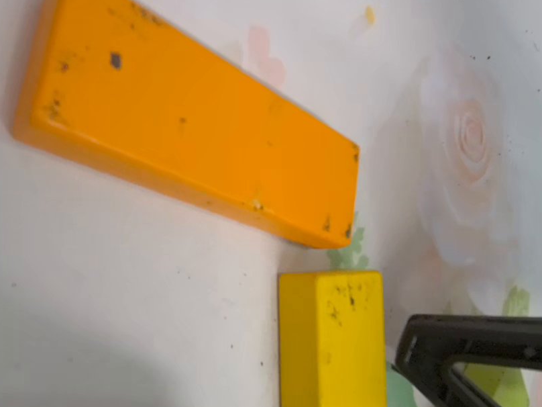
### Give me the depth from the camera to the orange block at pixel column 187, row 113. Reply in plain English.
The camera sees the orange block at pixel column 187, row 113 at a depth of 9.1 centimeters.

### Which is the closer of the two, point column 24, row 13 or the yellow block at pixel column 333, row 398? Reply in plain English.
Of point column 24, row 13 and the yellow block at pixel column 333, row 398, the camera is closer to point column 24, row 13.

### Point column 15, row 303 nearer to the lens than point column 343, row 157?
Yes

